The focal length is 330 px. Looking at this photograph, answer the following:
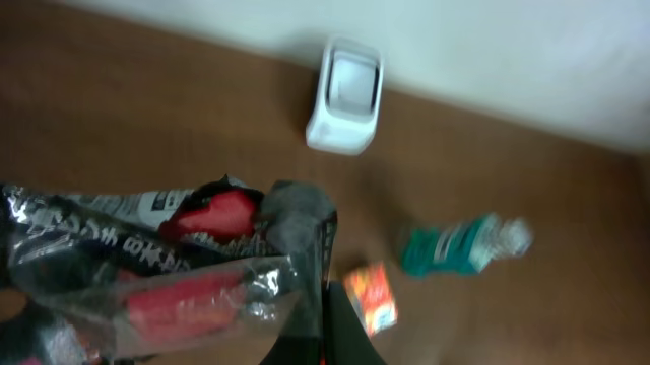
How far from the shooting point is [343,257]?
45.3 cm

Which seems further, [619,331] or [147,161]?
[619,331]

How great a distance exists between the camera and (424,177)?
1.791ft

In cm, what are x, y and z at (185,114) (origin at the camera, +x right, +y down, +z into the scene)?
(-18.7, -9.2, 43.5)

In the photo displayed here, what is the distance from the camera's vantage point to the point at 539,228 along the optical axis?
0.608 meters

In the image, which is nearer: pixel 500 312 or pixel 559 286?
pixel 500 312

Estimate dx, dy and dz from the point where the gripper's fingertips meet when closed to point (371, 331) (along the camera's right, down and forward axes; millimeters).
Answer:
(56, 150, 311)

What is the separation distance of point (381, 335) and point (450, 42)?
0.432m

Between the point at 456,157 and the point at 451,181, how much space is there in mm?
51

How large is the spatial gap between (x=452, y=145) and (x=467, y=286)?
24.3 cm

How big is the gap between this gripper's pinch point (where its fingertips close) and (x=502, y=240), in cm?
31.2

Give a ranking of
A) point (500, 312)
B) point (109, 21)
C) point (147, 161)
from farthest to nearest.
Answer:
point (500, 312), point (109, 21), point (147, 161)

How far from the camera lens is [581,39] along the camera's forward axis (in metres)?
0.478

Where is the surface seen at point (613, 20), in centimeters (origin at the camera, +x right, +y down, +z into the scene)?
(39.4, -22.3, 44.8)

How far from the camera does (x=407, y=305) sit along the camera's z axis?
0.465 metres

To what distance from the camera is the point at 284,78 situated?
0.507m

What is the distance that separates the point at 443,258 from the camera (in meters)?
0.405

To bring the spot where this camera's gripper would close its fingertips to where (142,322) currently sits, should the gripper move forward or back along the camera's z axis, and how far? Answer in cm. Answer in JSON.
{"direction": "back", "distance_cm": 2.6}

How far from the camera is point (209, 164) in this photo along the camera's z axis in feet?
1.398

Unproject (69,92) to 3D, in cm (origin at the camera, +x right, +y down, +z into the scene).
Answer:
(-30.9, -10.9, 39.2)

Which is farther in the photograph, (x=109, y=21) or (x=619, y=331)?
(x=619, y=331)

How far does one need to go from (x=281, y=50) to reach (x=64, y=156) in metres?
0.321

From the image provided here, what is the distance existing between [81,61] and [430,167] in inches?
20.47

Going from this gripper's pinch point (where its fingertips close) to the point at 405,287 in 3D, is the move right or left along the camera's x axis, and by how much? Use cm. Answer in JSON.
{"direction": "right", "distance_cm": 11.5}

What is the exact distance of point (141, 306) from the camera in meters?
0.070

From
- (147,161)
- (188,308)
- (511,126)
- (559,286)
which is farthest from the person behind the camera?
(511,126)

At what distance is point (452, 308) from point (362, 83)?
35.5 centimetres
